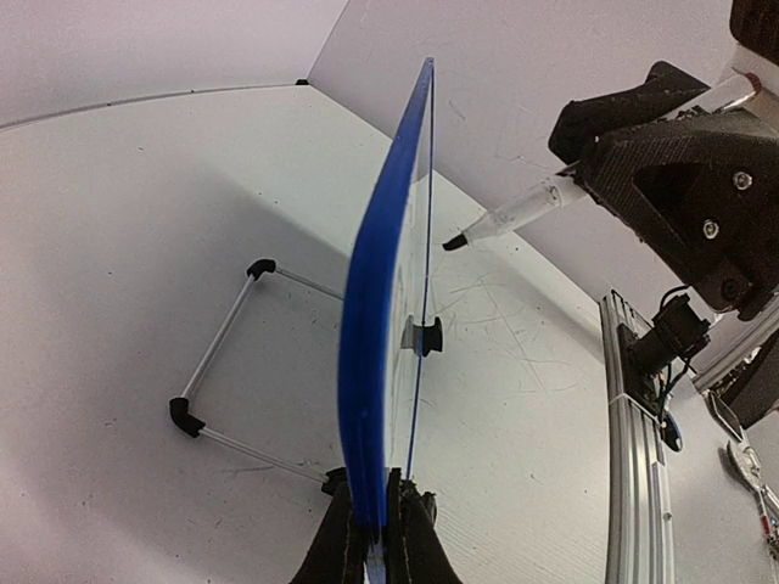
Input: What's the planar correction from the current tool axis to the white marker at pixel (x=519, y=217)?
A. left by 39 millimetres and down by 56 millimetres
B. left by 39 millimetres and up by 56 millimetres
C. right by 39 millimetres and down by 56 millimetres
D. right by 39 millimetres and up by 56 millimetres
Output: D. right by 39 millimetres and up by 56 millimetres
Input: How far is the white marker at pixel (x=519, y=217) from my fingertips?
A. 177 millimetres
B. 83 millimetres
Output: B. 83 millimetres
